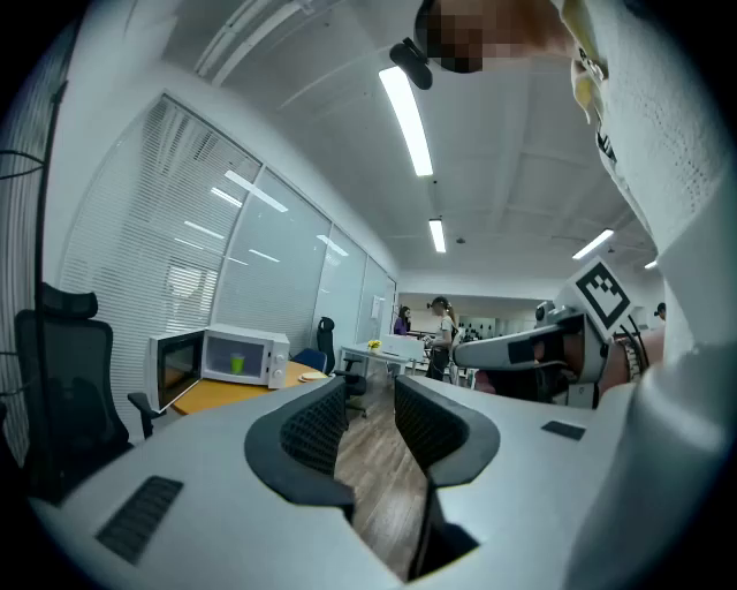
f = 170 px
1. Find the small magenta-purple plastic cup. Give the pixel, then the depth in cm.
I can't find the small magenta-purple plastic cup in this picture.
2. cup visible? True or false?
true
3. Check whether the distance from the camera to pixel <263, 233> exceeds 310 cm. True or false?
false
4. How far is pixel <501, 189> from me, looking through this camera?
About 265 cm.
